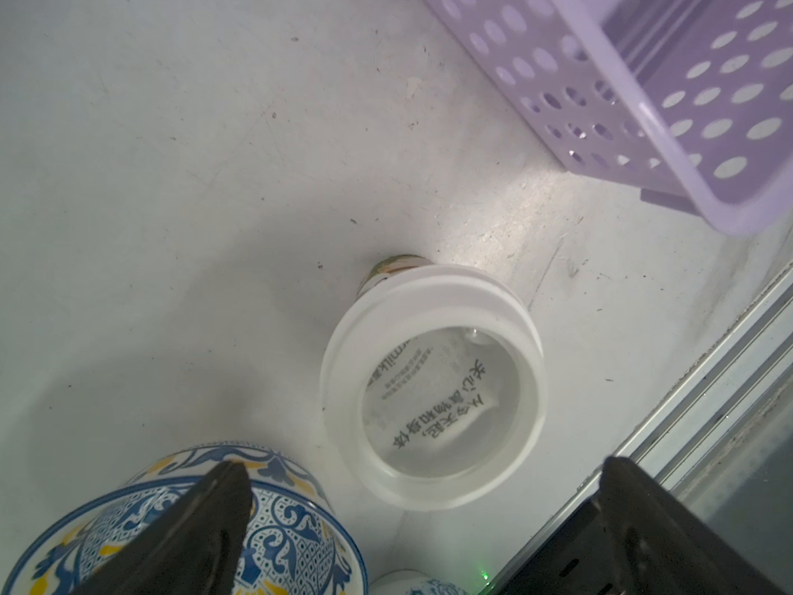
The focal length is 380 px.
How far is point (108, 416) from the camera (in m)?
0.167
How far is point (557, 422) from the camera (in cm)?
22.4
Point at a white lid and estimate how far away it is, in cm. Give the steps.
Pixel: (497, 315)
Opposite edges: (321, 395), (544, 379)
Apparent size = √((544 − 321)² + (395 − 379)²) = 224 px
Real size ≈ 6.6 cm
Depth = focal length × real size / apparent size = 380 × 6.6 / 224 = 11.2 cm
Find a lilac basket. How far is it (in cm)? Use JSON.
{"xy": [696, 53], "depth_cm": 17.0}
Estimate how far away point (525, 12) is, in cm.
10.3
